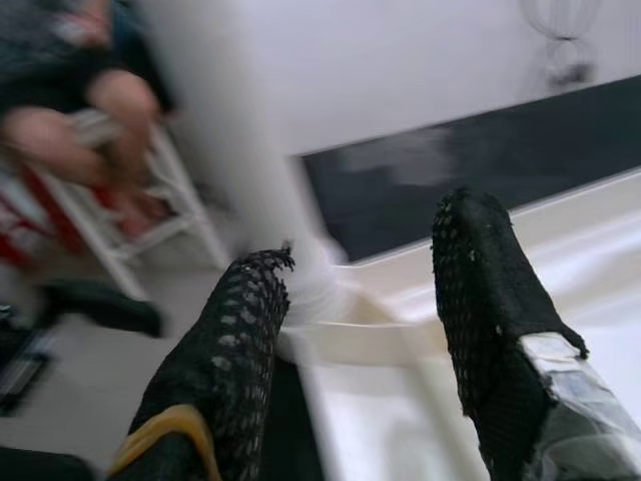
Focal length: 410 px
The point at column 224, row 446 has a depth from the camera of 2.4 inches.
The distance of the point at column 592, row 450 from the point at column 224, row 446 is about 2.1 inches.
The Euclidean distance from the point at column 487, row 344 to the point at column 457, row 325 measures 0.5 inches.
